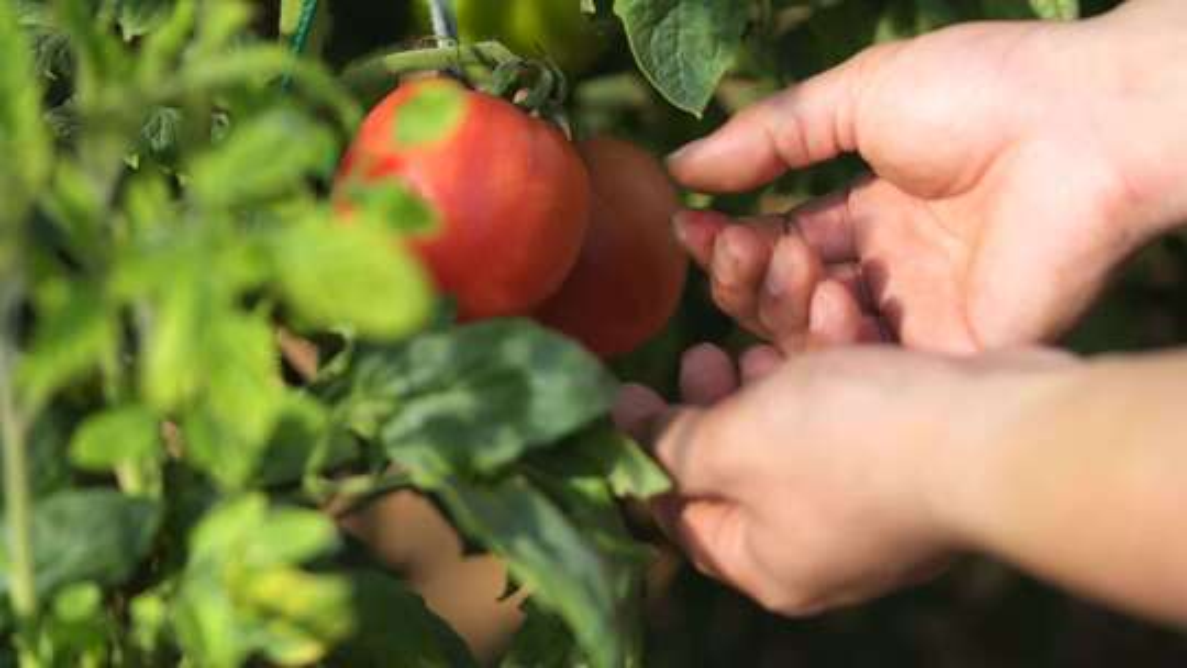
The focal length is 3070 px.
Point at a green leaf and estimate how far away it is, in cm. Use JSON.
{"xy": [482, 396], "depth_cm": 86.6}
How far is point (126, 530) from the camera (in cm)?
83.7
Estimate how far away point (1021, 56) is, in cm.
110.5
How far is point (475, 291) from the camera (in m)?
0.961
